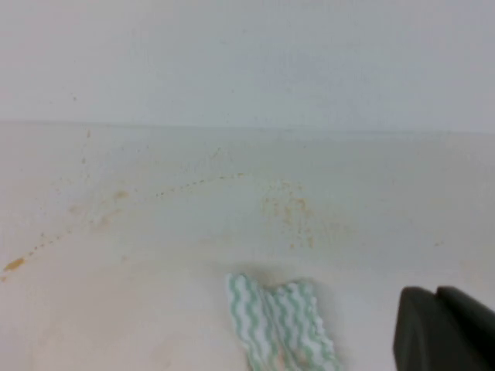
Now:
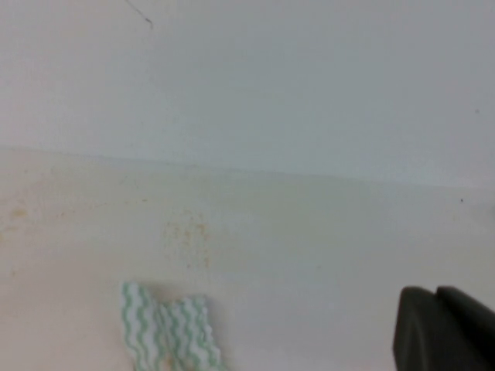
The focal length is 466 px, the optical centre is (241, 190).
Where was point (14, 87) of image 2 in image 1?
[102, 66]
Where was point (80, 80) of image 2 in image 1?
[166, 53]
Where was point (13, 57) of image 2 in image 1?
[98, 36]
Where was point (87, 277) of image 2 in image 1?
[192, 261]
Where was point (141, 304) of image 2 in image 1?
[249, 299]
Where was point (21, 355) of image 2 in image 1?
[140, 343]
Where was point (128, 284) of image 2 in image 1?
[234, 277]
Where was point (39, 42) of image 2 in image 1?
[122, 18]
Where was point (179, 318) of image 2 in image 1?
[287, 307]
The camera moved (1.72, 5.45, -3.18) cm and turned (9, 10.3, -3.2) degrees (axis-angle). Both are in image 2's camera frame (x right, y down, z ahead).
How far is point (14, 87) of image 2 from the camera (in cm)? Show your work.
In image 1: (102, 66)
Lens distortion: small
Corrected for the turn = (102, 66) rotated by (-9, -10.3, 3.2) degrees = (16, 126)
Shift in y = 126 - 87 = 39 px
Pixels from centre = 126 - 190 = -64 px
Depth = (focal length * move down - pixels from centre * move ahead) / shift = (466 * 5.45 - (-64) * (-3.18)) / 39 = (2539.7 - 203.52) / 39 = 2336.18 / 39 = 59.9 cm
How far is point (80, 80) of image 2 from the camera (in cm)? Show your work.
In image 1: (166, 53)
Lens distortion: small
Corrected for the turn = (166, 53) rotated by (-9, -10.3, 3.2) degrees = (87, 119)
Shift in y = 119 - 80 = 39 px
Pixels from centre = 119 - 190 = -71 px
Depth = (focal length * move down - pixels from centre * move ahead) / shift = (466 * 5.45 - (-71) * (-3.18)) / 39 = (2539.7 - 225.78) / 39 = 2313.92 / 39 = 59.3 cm
